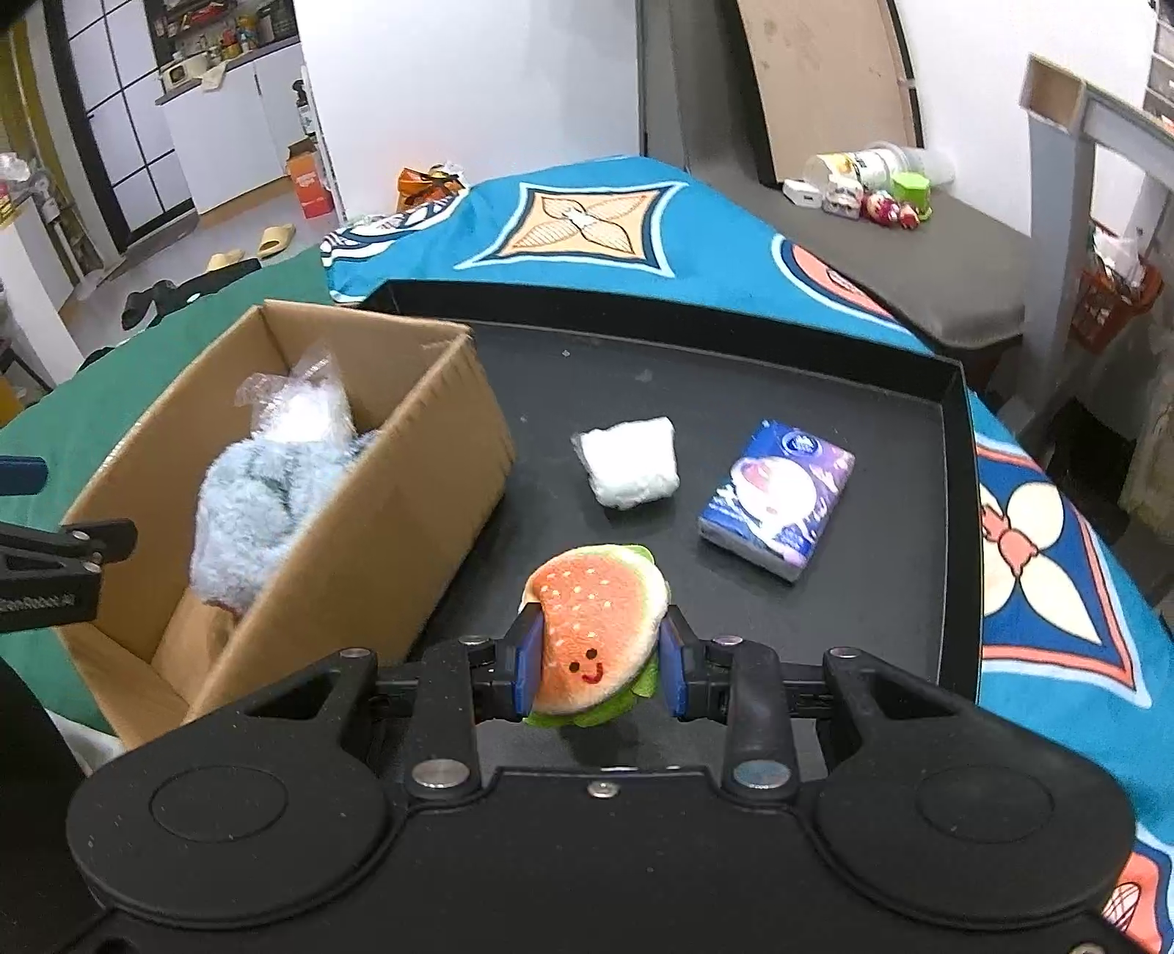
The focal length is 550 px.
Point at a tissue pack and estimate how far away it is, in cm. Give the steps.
Pixel: (778, 500)
Opposite edges: (729, 471), (827, 522)
Span in the image = √((827 − 729)² + (522 − 471)²) = 110 px
Real span ≈ 5.1 cm
Distance = focal length × real span / span in the image = 550 × 5.1 / 110 = 25.5 cm
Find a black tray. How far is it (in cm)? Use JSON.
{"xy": [962, 456], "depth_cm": 24.7}
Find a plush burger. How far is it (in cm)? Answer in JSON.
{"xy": [599, 639], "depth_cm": 12.6}
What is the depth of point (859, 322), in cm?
34.7
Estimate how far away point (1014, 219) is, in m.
0.574
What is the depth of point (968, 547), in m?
0.215
